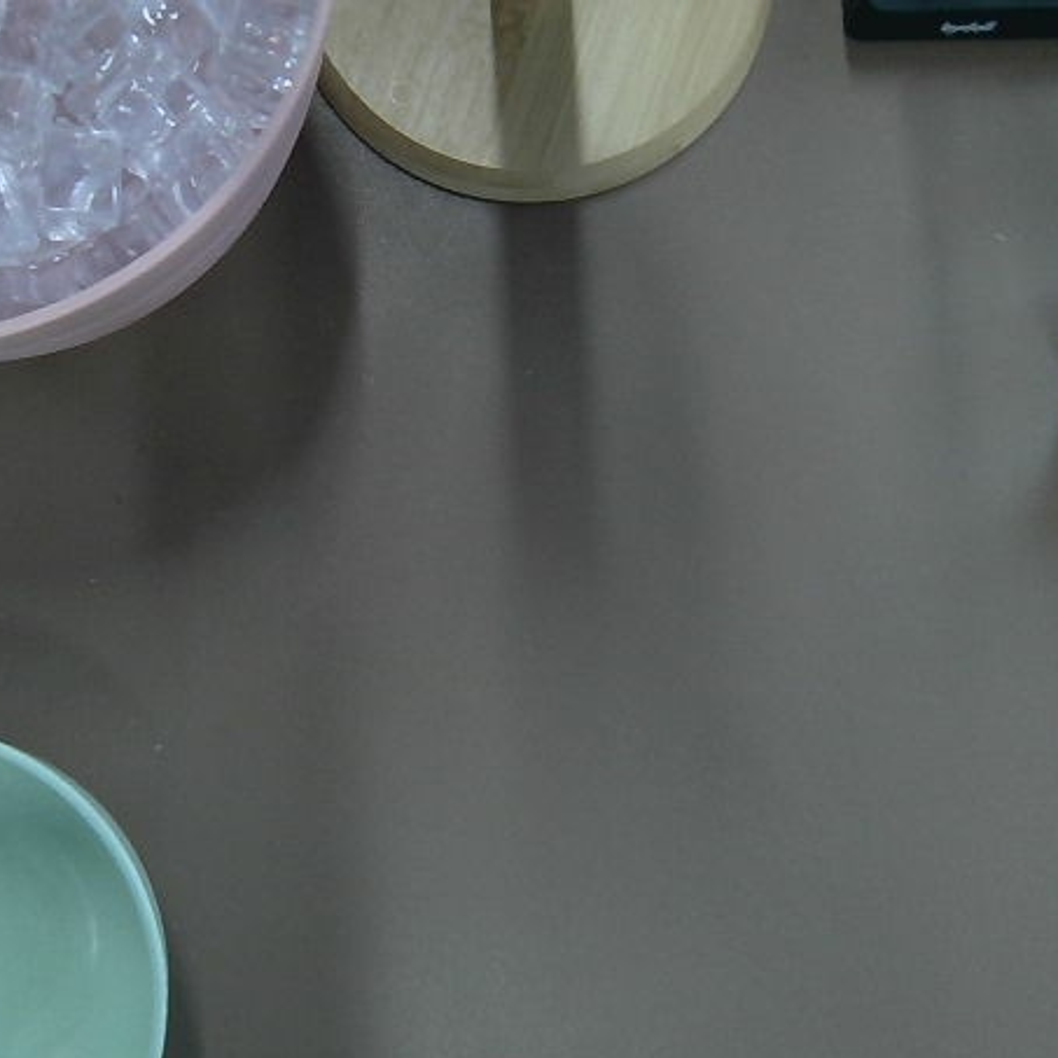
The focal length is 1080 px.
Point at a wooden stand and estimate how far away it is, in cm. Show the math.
Pixel: (500, 99)
Opposite edges: (328, 100), (729, 100)
Apparent size = 729 - 328 = 401 px
Physical size ~ 12.4 cm
Depth = focal length * physical size / apparent size = 1080 * 12.4 / 401 = 33.4 cm
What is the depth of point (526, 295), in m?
0.34
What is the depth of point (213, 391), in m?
0.34
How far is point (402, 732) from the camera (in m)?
0.32
